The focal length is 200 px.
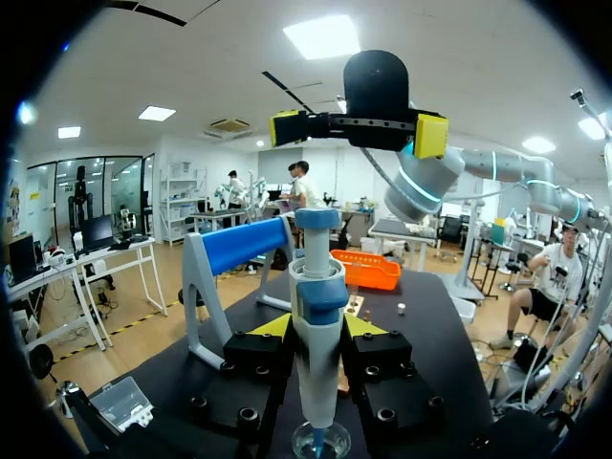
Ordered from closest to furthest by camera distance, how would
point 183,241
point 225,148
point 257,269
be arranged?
point 257,269, point 183,241, point 225,148

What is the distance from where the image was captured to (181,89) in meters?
1.73

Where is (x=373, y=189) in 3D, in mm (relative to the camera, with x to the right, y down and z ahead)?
(1558, -1313, 5199)

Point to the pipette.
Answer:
[316, 287]

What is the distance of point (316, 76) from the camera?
6.435 ft

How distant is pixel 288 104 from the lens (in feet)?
9.35

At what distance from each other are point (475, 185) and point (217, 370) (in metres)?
3.03

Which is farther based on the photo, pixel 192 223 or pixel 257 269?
pixel 192 223

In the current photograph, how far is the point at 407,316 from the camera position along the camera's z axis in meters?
0.53

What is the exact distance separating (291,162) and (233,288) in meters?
4.75

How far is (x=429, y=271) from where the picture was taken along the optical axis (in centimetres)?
295.8

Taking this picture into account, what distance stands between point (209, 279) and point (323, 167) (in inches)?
229.30

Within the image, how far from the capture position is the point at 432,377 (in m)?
0.29

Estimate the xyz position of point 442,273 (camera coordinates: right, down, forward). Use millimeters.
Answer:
(2052, 556, 2799)

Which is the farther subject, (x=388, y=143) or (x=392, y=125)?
(x=388, y=143)

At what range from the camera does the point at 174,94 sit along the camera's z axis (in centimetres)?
179.4

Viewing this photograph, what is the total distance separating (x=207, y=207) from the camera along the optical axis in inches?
186.53

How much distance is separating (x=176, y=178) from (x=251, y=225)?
466.7cm
